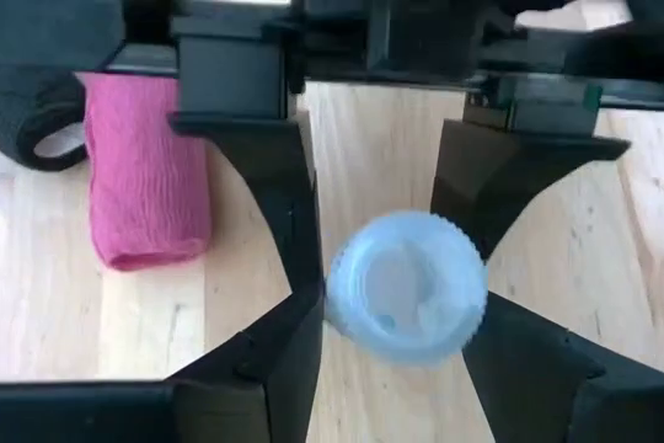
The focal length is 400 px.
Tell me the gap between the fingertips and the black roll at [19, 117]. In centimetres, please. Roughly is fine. 16
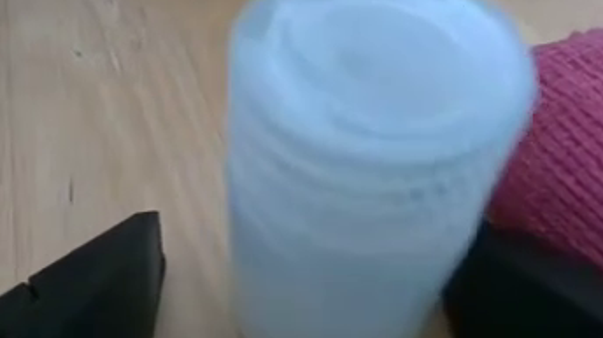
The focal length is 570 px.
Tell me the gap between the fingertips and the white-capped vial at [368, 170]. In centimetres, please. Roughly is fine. 5
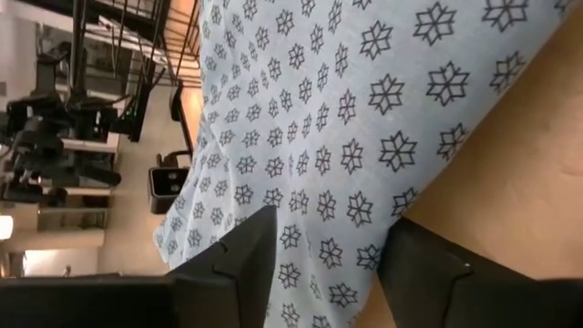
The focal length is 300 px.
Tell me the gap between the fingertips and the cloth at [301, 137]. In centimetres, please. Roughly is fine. 3
